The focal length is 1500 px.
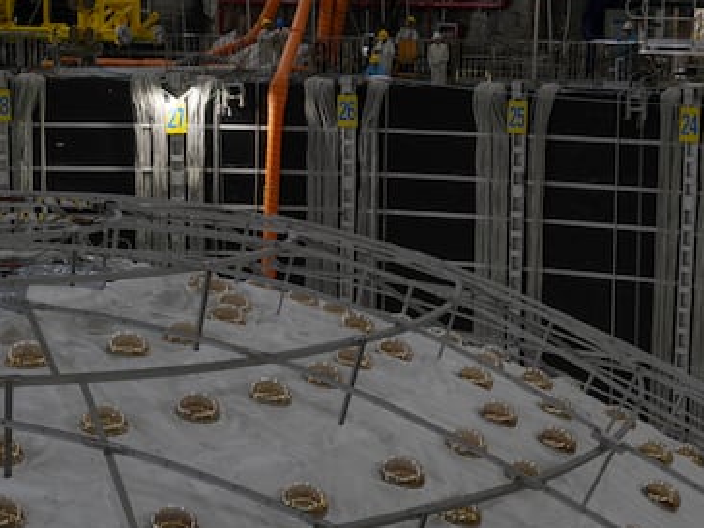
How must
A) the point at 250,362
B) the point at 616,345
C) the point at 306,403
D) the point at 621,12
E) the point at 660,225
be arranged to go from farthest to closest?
the point at 621,12
the point at 660,225
the point at 616,345
the point at 306,403
the point at 250,362

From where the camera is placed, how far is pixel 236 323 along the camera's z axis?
12.3 m

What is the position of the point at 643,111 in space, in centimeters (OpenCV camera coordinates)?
(524, -275, 2706)

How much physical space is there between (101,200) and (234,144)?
674 inches

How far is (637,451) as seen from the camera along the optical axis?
1115cm

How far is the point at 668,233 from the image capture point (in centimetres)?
2727

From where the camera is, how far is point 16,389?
33.2 feet

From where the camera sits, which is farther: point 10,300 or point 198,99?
point 198,99

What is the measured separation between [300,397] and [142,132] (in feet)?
62.6

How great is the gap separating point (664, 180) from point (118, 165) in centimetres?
1043

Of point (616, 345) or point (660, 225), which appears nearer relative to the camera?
point (616, 345)

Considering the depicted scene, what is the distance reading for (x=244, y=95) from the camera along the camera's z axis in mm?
29261

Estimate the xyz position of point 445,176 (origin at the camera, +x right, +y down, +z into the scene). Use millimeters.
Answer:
(1809, -1677, 29035)

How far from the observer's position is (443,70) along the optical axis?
99.5ft

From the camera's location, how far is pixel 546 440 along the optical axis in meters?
11.4

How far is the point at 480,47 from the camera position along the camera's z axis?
1396 inches

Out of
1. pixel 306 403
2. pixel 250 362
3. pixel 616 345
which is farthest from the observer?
pixel 616 345

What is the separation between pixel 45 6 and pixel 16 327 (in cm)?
2493

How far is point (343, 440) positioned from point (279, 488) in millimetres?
862

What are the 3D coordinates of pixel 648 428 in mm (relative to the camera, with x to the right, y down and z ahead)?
(2664, 1474, 13405)

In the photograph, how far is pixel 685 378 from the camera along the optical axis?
1239 cm

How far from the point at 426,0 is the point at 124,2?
8033 millimetres

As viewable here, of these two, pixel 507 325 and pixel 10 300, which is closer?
pixel 10 300
